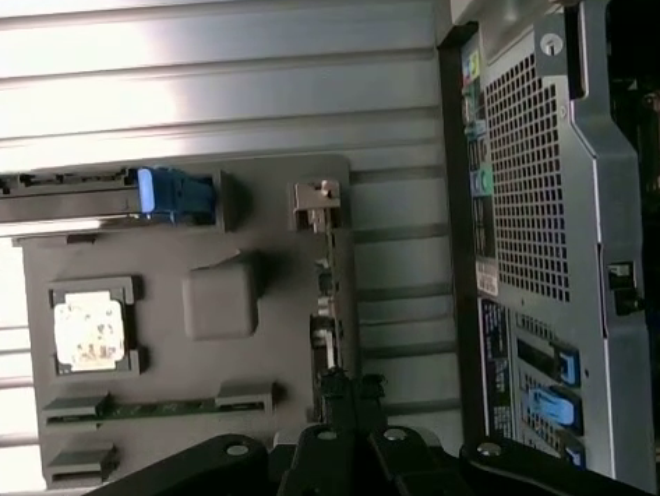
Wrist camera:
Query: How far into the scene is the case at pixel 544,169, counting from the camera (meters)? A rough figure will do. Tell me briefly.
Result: 0.24 m, roughly.
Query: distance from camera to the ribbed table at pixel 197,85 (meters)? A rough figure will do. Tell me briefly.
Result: 0.36 m from the camera.
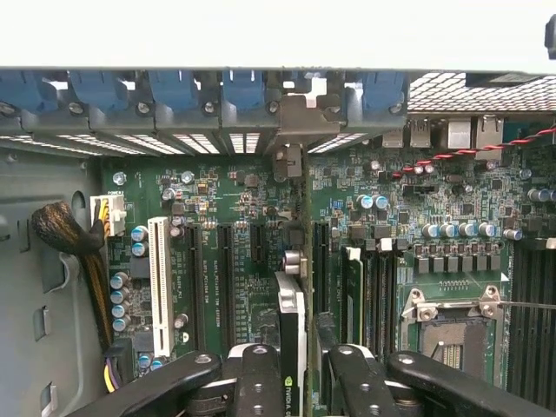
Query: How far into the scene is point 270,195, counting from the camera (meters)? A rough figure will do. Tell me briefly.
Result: 0.22 m, roughly.
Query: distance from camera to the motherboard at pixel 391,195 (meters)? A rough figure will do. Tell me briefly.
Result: 0.23 m from the camera.
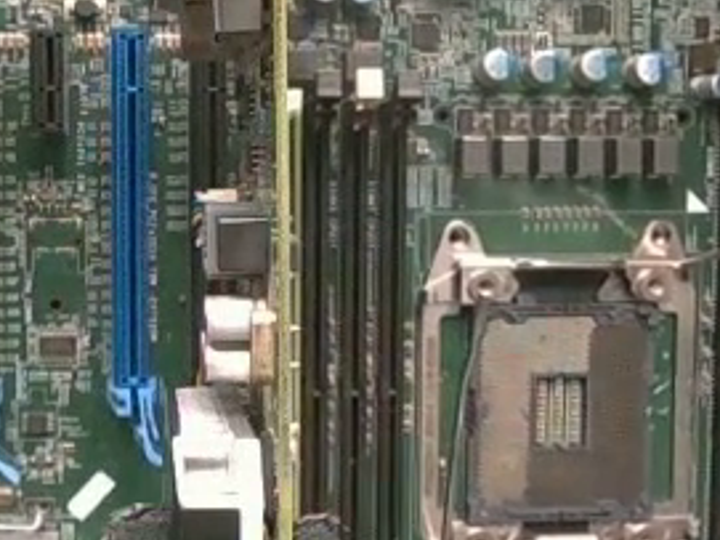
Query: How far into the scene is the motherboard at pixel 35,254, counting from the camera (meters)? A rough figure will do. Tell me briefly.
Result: 0.26 m, roughly.
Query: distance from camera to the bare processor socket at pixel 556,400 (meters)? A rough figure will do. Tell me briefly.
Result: 0.30 m from the camera.
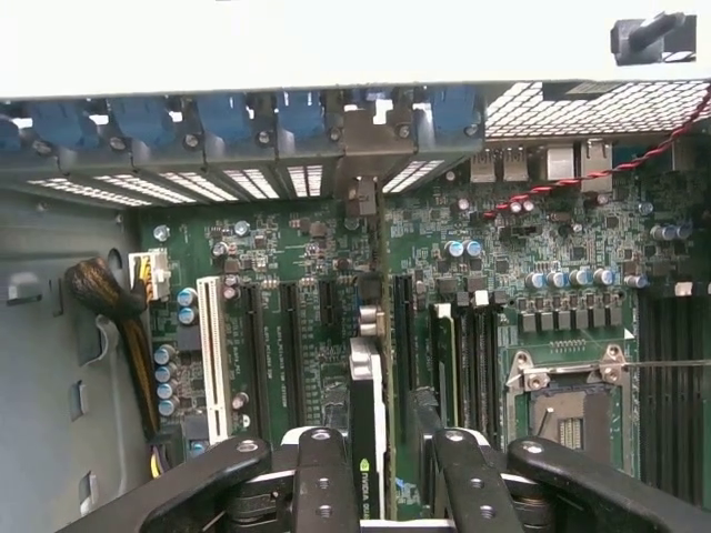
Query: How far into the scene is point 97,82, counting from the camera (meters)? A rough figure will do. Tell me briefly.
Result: 0.08 m, roughly.
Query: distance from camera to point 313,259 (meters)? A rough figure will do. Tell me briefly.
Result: 0.24 m from the camera.
